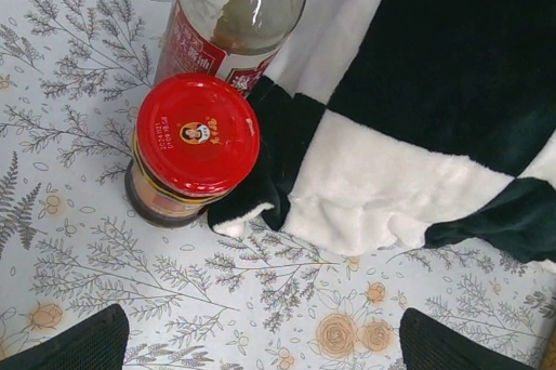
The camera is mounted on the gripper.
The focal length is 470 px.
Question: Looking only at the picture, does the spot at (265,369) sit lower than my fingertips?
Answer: Yes

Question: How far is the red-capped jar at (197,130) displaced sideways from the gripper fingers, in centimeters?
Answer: Left by 3.7 centimeters

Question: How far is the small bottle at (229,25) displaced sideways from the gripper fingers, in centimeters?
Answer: Left by 1.8 centimeters

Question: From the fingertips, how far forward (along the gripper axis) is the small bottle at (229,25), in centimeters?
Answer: 14.7 centimeters

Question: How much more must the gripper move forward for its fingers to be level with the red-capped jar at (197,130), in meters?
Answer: 0.124 meters

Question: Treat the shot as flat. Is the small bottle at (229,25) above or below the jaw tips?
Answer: Above

